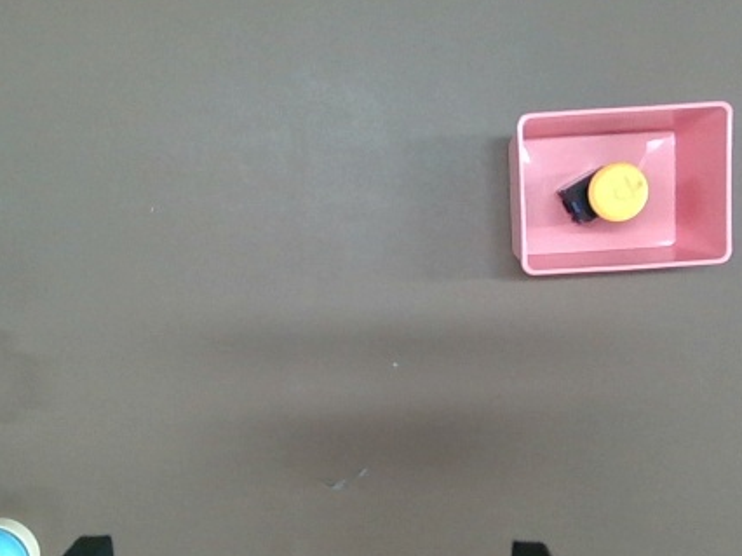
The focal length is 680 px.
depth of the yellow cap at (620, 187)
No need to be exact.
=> Its depth is about 44 cm.
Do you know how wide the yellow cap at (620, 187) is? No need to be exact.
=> The yellow cap at (620, 187): about 4 cm.
